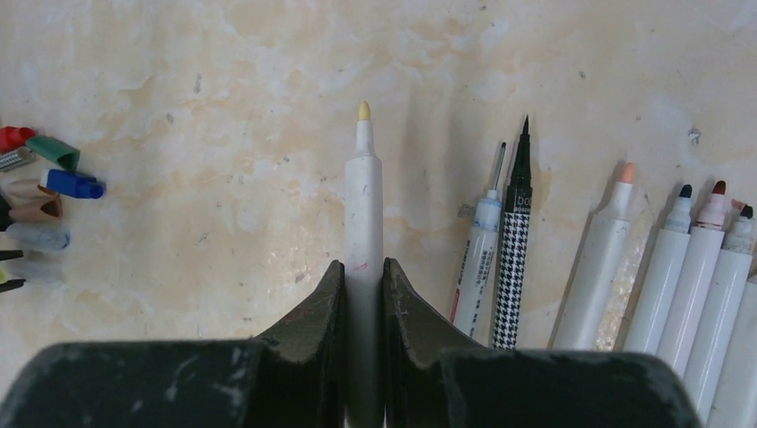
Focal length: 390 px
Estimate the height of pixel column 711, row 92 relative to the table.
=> About 0.0 centimetres.
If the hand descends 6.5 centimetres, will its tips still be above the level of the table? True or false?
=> False.
